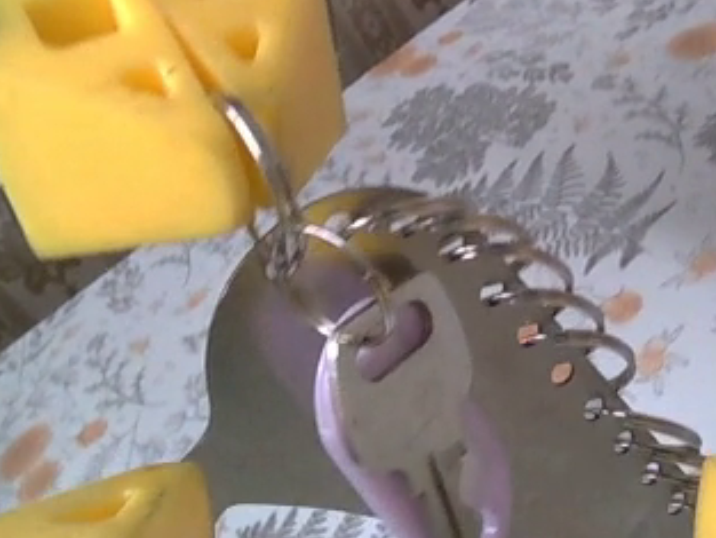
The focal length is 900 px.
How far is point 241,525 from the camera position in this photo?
0.447 metres

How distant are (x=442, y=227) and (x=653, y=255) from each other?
1.126 ft

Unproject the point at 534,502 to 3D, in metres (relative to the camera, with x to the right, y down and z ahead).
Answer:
(0.025, 0.033, 0.130)

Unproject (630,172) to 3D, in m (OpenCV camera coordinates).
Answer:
(0.152, -0.053, 0.484)

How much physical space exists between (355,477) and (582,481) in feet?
0.115

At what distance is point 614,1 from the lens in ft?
2.079

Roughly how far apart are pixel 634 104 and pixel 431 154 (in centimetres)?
14.4

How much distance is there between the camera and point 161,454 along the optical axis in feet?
1.707

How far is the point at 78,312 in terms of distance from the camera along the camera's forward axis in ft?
2.288

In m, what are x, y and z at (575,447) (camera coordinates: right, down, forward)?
(0.031, 0.025, 0.127)

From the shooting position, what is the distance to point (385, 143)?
65.0 cm

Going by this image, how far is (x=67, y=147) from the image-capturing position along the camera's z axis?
4.36 inches

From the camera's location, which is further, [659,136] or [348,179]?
[348,179]

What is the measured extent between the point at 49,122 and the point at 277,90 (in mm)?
27

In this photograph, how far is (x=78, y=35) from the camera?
116 millimetres

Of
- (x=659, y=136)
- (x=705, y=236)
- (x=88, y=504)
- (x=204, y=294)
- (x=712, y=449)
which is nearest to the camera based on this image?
(x=88, y=504)

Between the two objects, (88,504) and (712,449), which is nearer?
(88,504)

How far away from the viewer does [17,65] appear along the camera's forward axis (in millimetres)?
107

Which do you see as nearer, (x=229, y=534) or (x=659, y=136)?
(x=229, y=534)

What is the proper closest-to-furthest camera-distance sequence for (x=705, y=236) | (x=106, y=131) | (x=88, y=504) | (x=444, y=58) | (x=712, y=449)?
(x=88, y=504) < (x=106, y=131) < (x=712, y=449) < (x=705, y=236) < (x=444, y=58)

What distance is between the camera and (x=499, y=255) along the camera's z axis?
0.384ft
